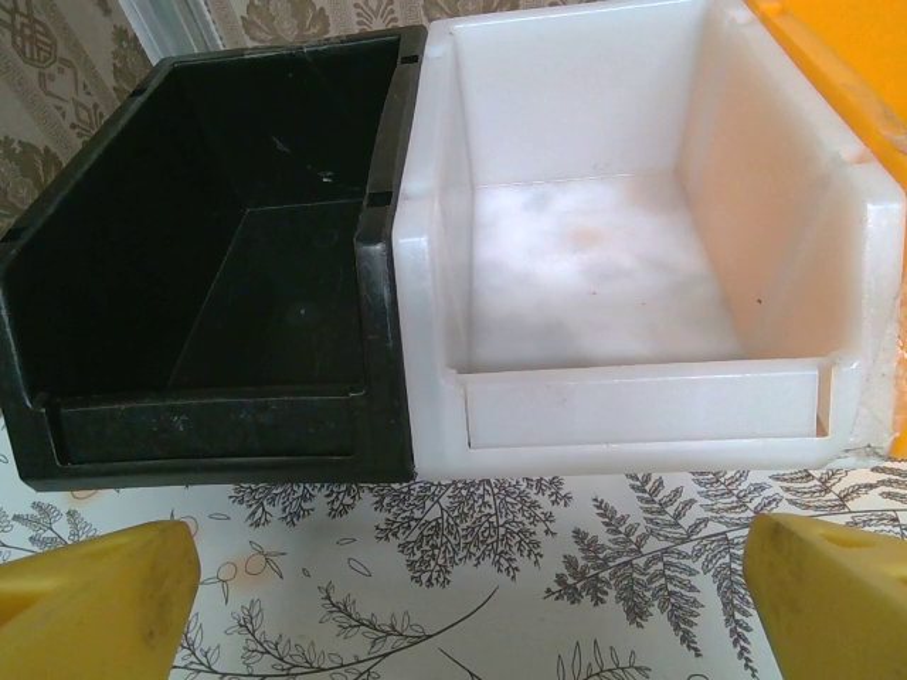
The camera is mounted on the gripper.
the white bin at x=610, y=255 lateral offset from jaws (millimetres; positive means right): 63
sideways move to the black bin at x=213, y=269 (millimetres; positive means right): -118
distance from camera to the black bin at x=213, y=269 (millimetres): 259
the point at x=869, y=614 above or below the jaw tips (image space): below
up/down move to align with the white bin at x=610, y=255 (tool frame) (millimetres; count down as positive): -1
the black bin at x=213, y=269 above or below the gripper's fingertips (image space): above
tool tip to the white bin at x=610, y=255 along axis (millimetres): 161
